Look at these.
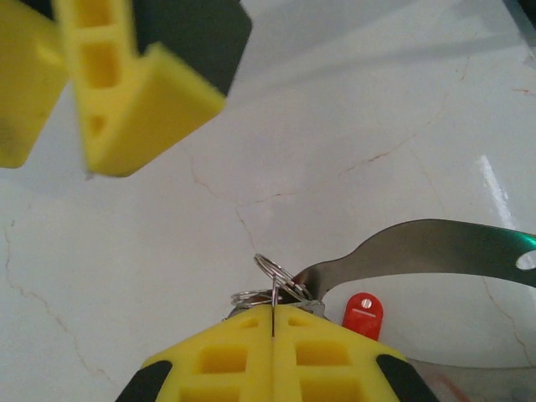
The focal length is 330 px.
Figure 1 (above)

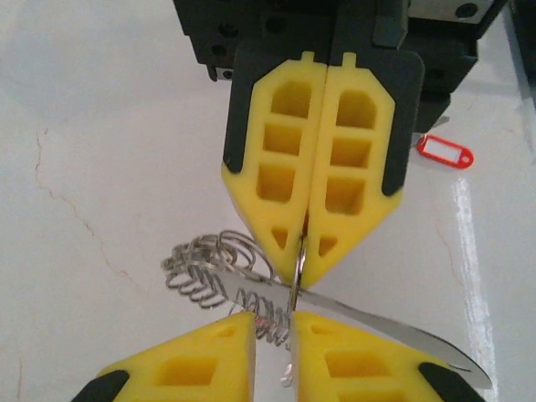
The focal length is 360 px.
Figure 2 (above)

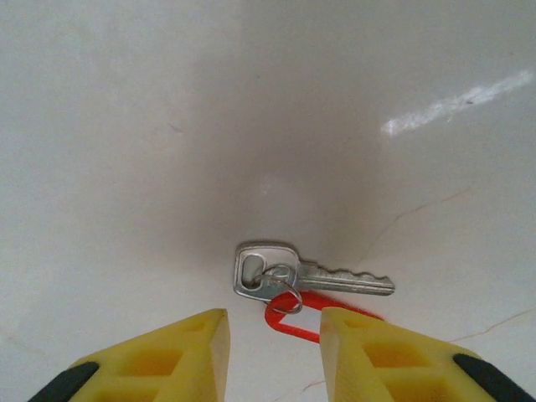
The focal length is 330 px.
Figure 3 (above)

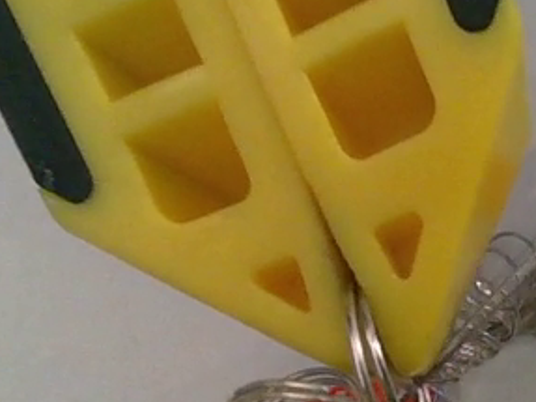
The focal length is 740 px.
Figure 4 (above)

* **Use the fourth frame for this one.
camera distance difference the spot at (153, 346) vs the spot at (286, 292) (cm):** 19.0
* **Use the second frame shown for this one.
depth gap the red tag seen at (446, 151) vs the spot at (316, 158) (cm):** 21.5
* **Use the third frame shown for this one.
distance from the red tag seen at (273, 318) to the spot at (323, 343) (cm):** 3.4
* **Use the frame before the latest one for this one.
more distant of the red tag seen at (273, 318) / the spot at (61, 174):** red tag seen at (273, 318)
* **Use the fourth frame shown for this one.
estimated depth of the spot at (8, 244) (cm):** 32.0
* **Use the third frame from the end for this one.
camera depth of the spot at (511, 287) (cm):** 27.0
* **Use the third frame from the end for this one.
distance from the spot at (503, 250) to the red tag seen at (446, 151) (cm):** 9.3
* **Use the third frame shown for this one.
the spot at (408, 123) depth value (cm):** 7.7
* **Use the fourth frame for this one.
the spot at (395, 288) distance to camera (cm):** 7.2
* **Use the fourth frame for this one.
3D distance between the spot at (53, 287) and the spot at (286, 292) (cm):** 23.9
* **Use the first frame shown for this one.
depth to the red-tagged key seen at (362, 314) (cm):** 19.7
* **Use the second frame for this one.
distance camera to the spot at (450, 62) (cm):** 12.3
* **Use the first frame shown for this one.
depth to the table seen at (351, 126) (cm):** 25.1
